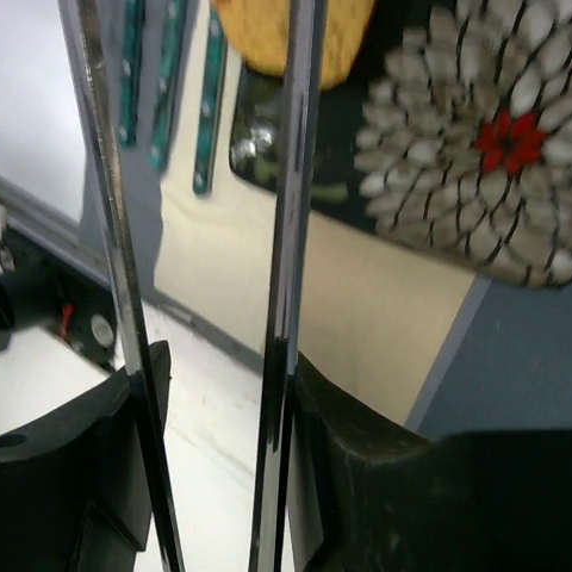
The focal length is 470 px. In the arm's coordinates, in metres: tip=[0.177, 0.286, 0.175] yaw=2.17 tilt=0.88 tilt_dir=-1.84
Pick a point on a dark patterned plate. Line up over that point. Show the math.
Dark patterned plate: at (467, 134)
Going straight down, the gripper lands at: (390, 273)
Offset right in the image ~ 0.034 m
Offset up in the image ~ 0.071 m
Image right, in the arm's axes = (cos(yaw), sin(yaw)) = (cos(2.17), sin(2.17)) = (-0.564, 0.826)
Image up, in the arm's axes = (-sin(yaw), cos(yaw)) = (-0.826, -0.564)
Move = offset right * image right + offset up * image up = 0.034 * (-0.564, 0.826) + 0.071 * (-0.826, -0.564) = (-0.078, -0.012) m
Target = tip + move = (0.177, 0.286) + (-0.078, -0.012) = (0.099, 0.274) m
Distance to move = sqrt((-0.078)**2 + (-0.012)**2) = 0.079 m
Already lined up (within 0.02 m)? 0.079 >= 0.02, so no
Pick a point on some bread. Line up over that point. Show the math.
Bread: at (255, 24)
Going straight down, the gripper lands at: (390, 273)
Offset right in the image ~ -0.058 m
Offset up in the image ~ 0.126 m
Image right, in the arm's axes = (cos(yaw), sin(yaw)) = (cos(2.17), sin(2.17)) = (-0.564, 0.826)
Image up, in the arm's axes = (-sin(yaw), cos(yaw)) = (-0.826, -0.564)
Move = offset right * image right + offset up * image up = -0.058 * (-0.564, 0.826) + 0.126 * (-0.826, -0.564) = (-0.071, -0.119) m
Target = tip + move = (0.177, 0.286) + (-0.071, -0.119) = (0.106, 0.167) m
Distance to move = sqrt((-0.071)**2 + (-0.119)**2) = 0.139 m
Already lined up (within 0.02 m)? 0.139 >= 0.02, so no
